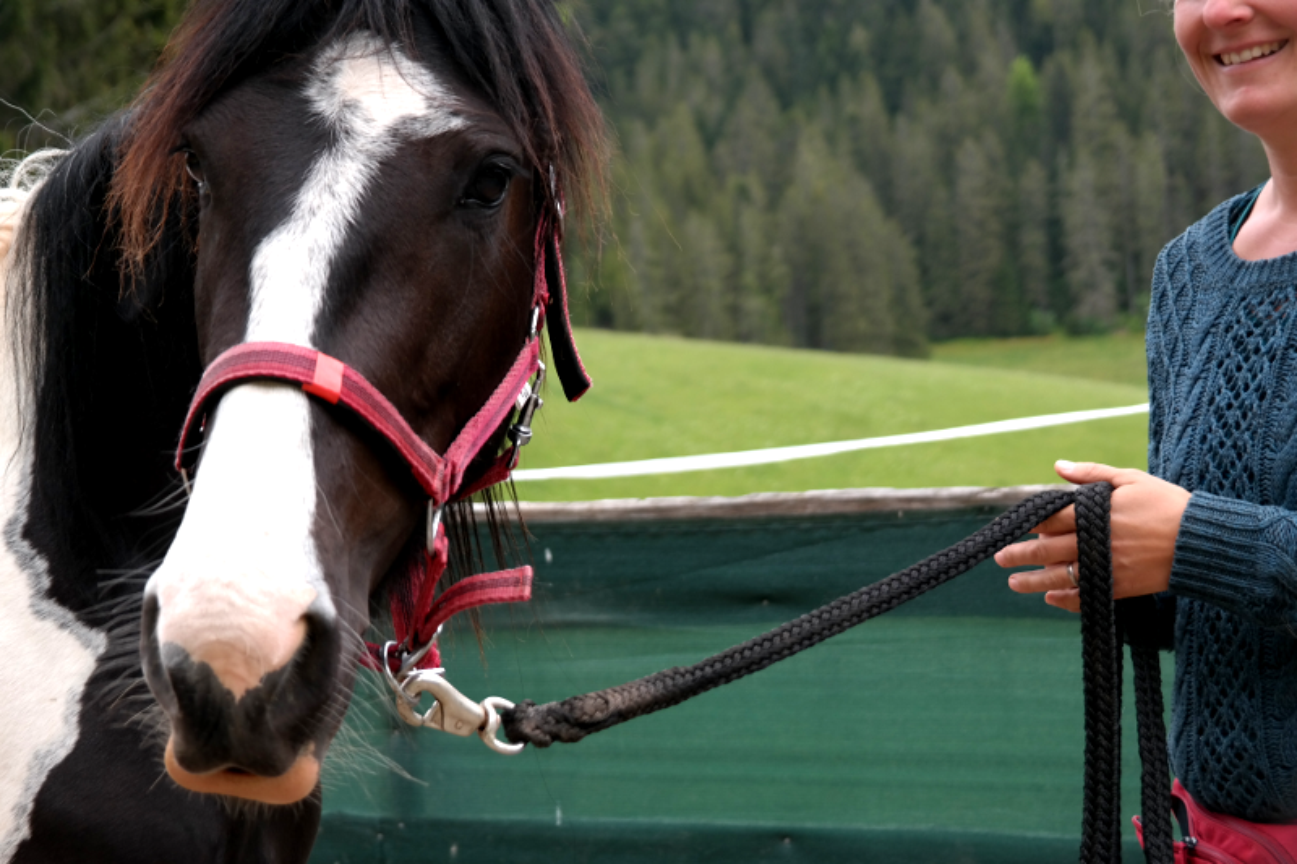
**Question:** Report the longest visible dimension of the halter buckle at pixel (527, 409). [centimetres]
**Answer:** 6.5 centimetres

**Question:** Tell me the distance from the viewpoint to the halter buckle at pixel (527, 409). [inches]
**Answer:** 44.4 inches

